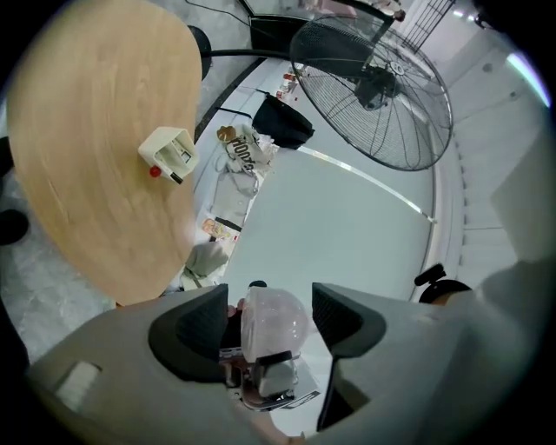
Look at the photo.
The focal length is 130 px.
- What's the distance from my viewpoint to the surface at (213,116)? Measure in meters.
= 0.830
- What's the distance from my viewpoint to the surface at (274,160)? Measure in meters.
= 1.103
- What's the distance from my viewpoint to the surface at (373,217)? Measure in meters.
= 1.036
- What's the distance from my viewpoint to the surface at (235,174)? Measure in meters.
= 0.842
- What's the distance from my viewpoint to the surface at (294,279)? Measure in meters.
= 0.972
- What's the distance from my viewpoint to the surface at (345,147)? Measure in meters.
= 1.117
